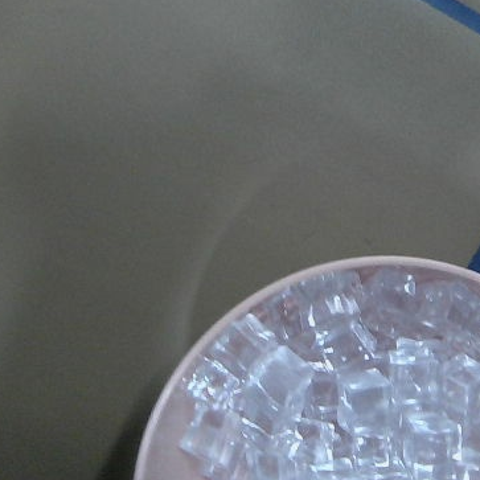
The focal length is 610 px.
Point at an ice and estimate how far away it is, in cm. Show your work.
Pixel: (365, 389)
Opposite edges: (364, 372), (364, 435)
Apparent size = 435 − 372 = 63 px
True size ≈ 3.0 cm
Distance = focal length × true size ÷ apparent size = 610 × 3.0 ÷ 63 = 29.0 cm
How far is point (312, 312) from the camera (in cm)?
28.0
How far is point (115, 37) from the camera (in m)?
0.33
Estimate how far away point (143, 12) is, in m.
0.33
